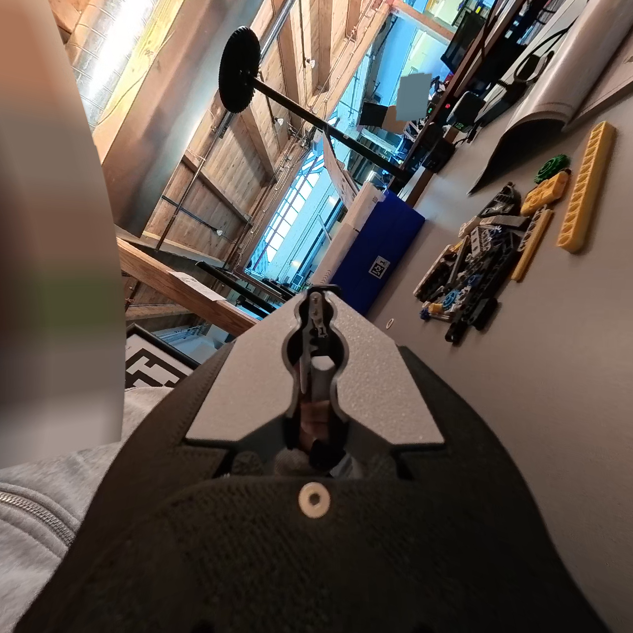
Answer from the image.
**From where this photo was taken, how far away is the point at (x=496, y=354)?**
6 inches

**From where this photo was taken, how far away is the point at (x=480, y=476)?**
2 inches

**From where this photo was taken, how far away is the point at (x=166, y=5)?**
77 inches

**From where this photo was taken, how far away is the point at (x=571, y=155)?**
8 inches

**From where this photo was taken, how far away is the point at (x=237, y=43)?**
56 inches

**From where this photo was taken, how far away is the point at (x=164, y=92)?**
85 inches

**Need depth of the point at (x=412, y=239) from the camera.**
22 inches

